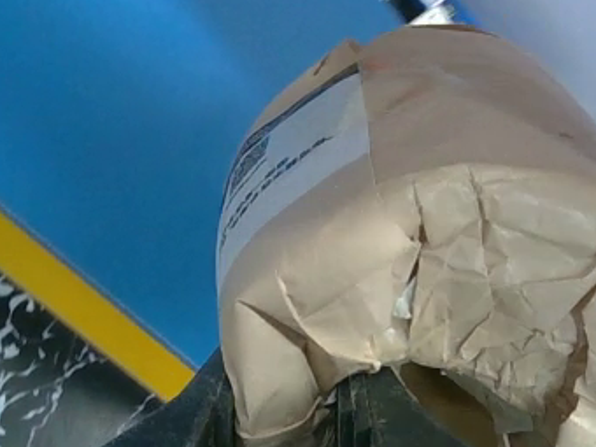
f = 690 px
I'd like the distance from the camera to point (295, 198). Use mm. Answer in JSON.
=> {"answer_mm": 115}
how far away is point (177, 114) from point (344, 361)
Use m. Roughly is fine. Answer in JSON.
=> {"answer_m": 0.20}
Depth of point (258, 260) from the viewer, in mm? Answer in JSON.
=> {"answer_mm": 109}
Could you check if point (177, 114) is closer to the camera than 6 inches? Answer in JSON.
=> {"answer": false}
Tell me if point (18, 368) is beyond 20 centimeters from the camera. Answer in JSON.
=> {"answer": true}
